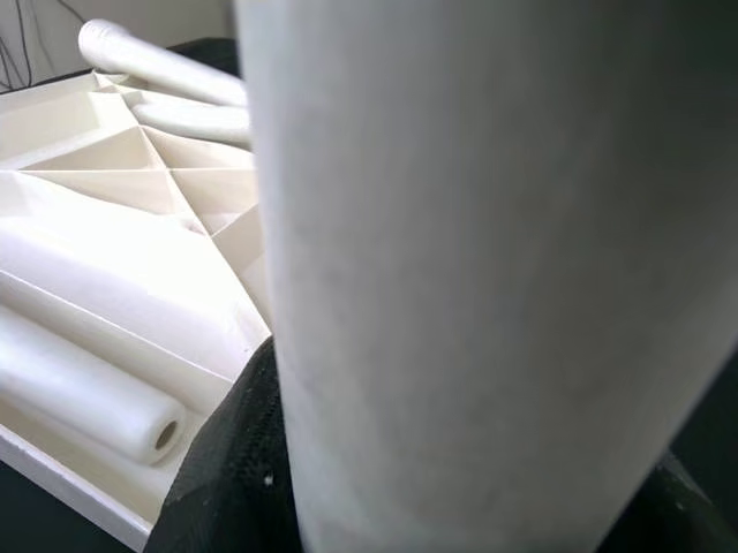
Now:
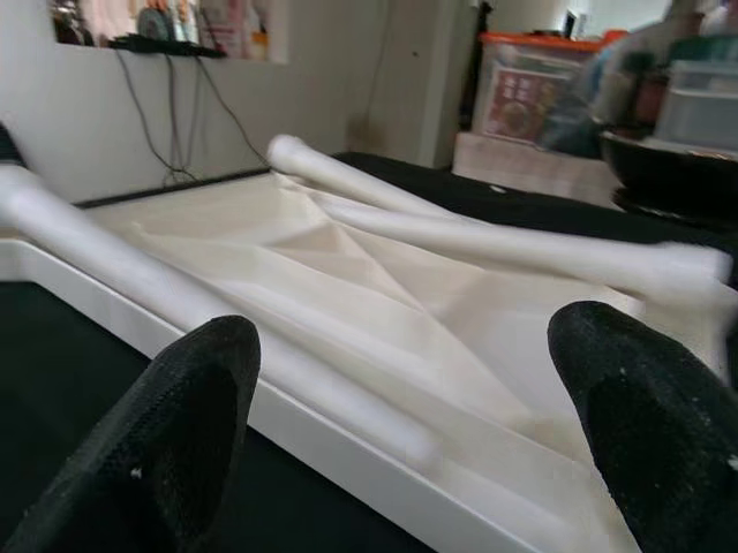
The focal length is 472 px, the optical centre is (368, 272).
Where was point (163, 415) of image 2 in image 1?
on the gripper
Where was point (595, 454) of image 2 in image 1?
on the gripper
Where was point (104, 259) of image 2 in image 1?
out of view
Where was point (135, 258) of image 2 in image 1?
out of view
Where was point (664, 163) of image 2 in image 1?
out of view
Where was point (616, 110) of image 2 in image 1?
out of view
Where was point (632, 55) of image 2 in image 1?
out of view
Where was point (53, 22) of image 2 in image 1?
out of view
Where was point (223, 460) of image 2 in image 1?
on the gripper
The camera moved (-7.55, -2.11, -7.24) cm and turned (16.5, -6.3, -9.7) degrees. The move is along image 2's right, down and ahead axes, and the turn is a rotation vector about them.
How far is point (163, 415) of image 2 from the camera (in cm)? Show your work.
In image 1: it moves with the camera, so can't triangulate
Estimated depth ≈ 6.5 cm
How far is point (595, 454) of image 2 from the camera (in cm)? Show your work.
In image 1: it moves with the camera, so can't triangulate
Estimated depth ≈ 8.3 cm
